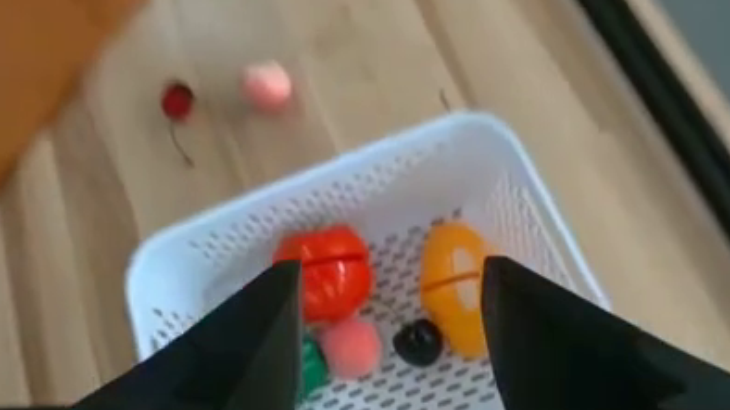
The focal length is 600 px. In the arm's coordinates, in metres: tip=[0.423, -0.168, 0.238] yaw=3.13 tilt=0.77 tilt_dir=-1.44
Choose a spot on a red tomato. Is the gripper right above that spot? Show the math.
Red tomato: pixel (327, 269)
Where the gripper would land: (422, 385)
Gap right in the picture: about -0.045 m
Gap up in the picture: about 0.051 m
Picture right, in the arm's axes = (cos(yaw), sin(yaw)) = (cos(3.13), sin(3.13)) = (-1.000, 0.012)
Picture up, in the arm's axes = (-sin(yaw), cos(yaw)) = (-0.012, -1.000)
Move = gap right * picture right + gap up * picture up = -0.045 * (-1.000, 0.012) + 0.051 * (-0.012, -1.000) = (0.044, -0.052) m
Goal = tip + move = (0.423, -0.168) + (0.044, -0.052) = (0.467, -0.220) m
Length of the move = sqrt(0.044^2 + (-0.052)^2) = 0.068 m
Lined up (within 0.02 m)? 0.068 >= 0.02, so no
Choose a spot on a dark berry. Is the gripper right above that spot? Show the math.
Dark berry: pixel (419, 340)
Where the gripper would land: (422, 385)
Gap right in the picture: about 0.000 m
Gap up in the picture: about 0.021 m
Picture right, in the arm's axes = (cos(yaw), sin(yaw)) = (cos(3.13), sin(3.13)) = (-1.000, 0.012)
Picture up, in the arm's axes = (-sin(yaw), cos(yaw)) = (-0.012, -1.000)
Move = gap right * picture right + gap up * picture up = 0.000 * (-1.000, 0.012) + 0.021 * (-0.012, -1.000) = (0.000, -0.021) m
Goal = tip + move = (0.423, -0.168) + (0.000, -0.021) = (0.423, -0.189) m
Length of the move = sqrt(0.000^2 + (-0.021)^2) = 0.021 m
Lined up (within 0.02 m)? 0.021 >= 0.02, so no
